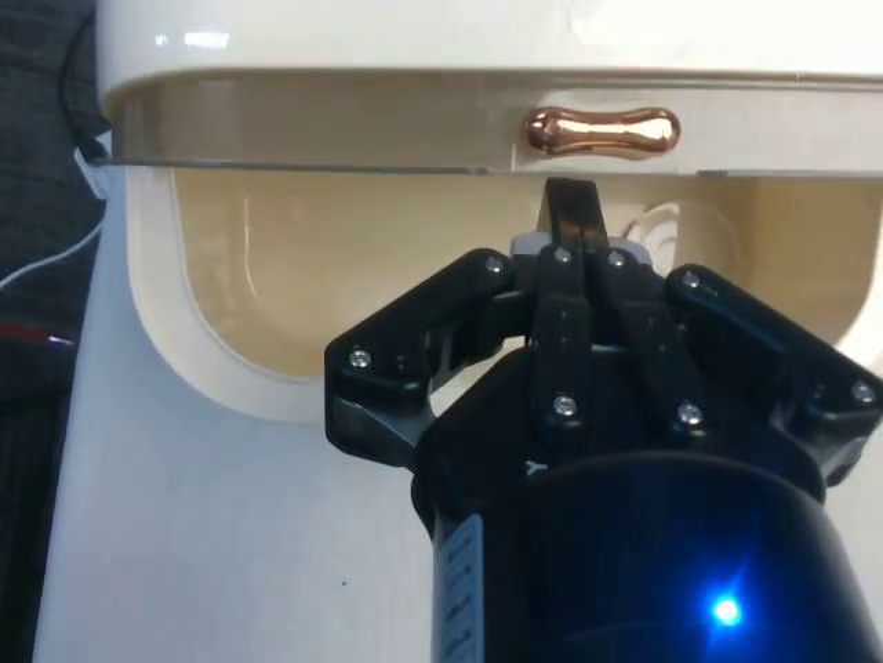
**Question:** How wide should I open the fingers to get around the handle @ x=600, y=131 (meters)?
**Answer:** about 0.012 m

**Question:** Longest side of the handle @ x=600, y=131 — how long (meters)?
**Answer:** about 0.045 m

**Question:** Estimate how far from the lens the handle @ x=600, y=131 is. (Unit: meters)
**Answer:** about 0.241 m

